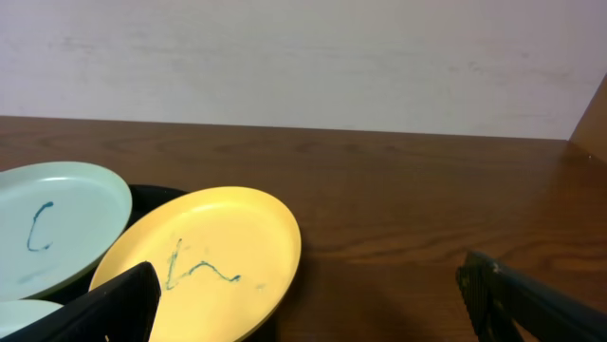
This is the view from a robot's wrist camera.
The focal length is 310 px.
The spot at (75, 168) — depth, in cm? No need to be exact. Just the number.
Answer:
37
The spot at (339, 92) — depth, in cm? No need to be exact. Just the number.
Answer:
58
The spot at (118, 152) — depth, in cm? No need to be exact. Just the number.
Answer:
48
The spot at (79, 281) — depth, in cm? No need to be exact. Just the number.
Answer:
27
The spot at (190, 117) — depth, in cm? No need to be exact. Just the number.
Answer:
60
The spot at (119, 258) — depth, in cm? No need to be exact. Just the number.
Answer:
28
